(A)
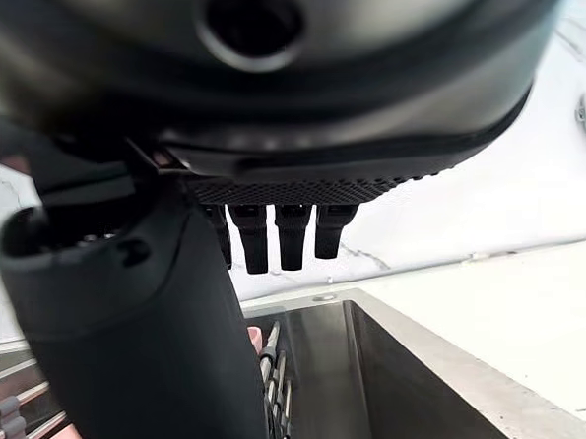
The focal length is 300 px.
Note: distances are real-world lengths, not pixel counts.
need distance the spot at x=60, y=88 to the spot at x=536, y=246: approx 54.2 centimetres
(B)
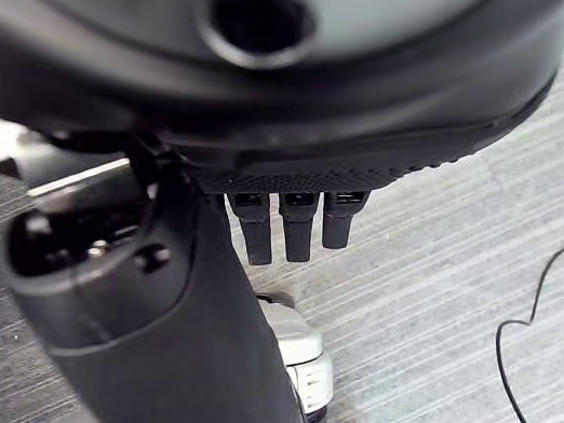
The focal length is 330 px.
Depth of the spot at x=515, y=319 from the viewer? Looks like 63.6 centimetres.
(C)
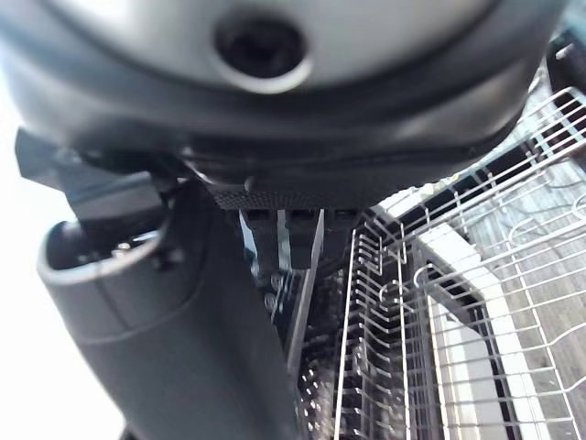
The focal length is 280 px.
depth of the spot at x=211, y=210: Estimated at 6.0 centimetres.
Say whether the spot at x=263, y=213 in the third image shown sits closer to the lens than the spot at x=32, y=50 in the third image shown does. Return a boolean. False
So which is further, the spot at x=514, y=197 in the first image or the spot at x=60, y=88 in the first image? It would be the spot at x=514, y=197 in the first image.
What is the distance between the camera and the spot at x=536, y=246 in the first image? Estimated at 42.6 centimetres.
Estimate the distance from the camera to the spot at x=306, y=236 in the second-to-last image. 18.0 centimetres or so.
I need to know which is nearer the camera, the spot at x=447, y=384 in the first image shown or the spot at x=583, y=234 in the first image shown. The spot at x=447, y=384 in the first image shown is the nearer one.
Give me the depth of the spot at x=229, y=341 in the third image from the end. The depth is 6.2 centimetres.
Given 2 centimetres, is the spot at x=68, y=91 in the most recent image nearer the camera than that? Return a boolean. False
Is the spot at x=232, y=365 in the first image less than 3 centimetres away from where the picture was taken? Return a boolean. False
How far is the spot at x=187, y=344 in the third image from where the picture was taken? It's about 5.5 centimetres away.
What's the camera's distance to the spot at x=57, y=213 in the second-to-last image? The spot at x=57, y=213 in the second-to-last image sits about 5.6 centimetres away.
